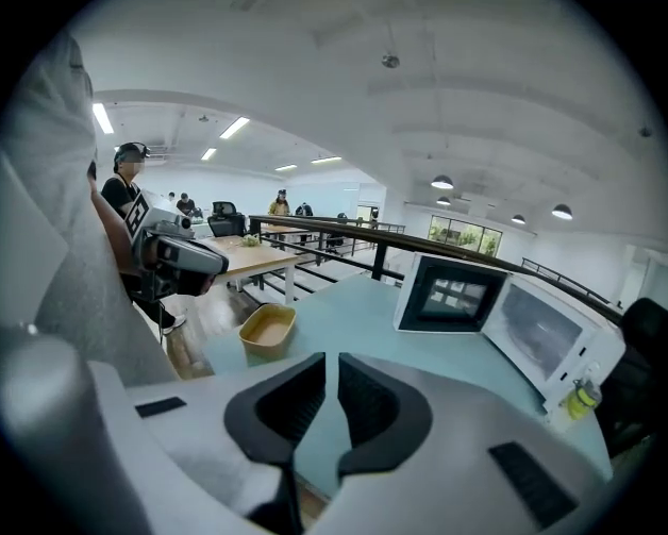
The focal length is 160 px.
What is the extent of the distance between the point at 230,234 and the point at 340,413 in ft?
7.098

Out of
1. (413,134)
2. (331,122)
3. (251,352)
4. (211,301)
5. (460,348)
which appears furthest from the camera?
(413,134)

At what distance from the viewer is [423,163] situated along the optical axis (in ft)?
14.355

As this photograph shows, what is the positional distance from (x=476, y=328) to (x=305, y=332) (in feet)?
1.942

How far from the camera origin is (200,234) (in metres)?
2.964

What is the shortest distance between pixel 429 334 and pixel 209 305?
214.0cm

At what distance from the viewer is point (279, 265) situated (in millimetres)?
1098

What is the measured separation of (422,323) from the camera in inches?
17.74

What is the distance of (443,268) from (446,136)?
188.15 inches

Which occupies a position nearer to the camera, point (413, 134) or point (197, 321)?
point (197, 321)

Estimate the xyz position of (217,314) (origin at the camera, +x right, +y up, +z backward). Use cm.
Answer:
(-128.5, -51.1, -150.9)

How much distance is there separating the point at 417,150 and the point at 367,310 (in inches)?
212.93

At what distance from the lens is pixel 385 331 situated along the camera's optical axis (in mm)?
478

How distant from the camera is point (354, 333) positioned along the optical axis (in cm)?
45.7

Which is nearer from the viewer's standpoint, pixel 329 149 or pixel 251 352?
pixel 251 352

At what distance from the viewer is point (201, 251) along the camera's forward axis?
6.79 inches

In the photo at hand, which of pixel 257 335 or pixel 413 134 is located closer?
pixel 257 335

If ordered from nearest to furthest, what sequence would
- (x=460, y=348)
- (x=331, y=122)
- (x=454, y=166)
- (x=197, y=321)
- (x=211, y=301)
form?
1. (x=460, y=348)
2. (x=197, y=321)
3. (x=211, y=301)
4. (x=331, y=122)
5. (x=454, y=166)

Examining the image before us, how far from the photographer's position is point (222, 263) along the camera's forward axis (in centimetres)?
18.8

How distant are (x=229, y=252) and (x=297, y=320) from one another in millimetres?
981

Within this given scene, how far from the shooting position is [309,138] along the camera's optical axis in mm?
2005

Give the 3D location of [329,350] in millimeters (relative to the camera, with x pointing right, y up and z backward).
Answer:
(-12, -213, -385)

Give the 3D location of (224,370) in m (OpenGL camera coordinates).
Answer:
(-0.242, -0.227, -0.278)
